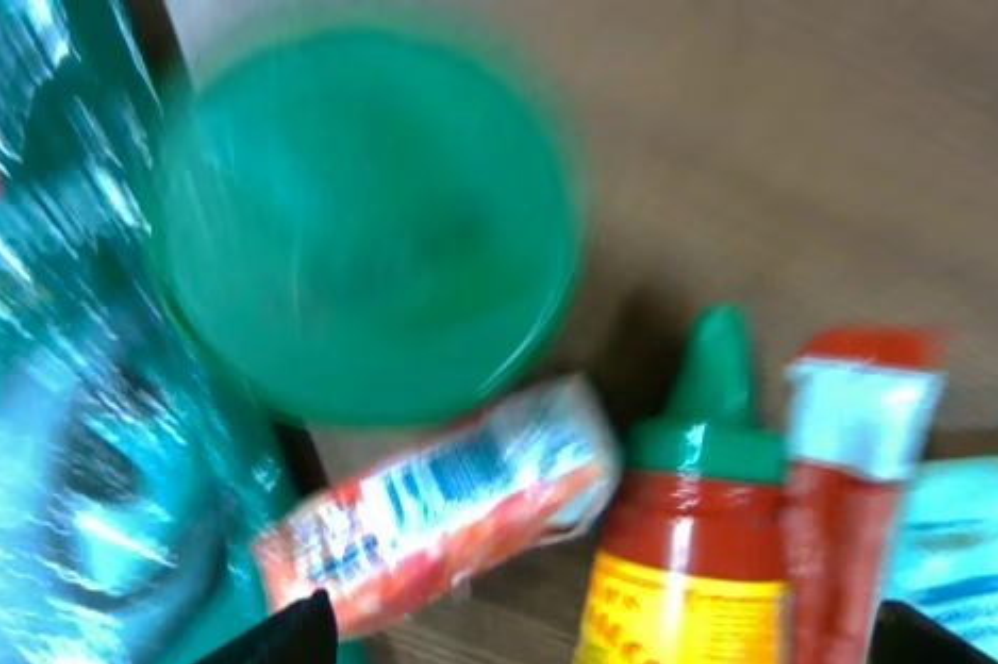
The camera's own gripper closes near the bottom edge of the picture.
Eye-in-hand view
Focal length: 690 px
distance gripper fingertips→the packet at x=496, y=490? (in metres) About 0.048m.
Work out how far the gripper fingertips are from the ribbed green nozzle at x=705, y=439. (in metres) About 0.069m.
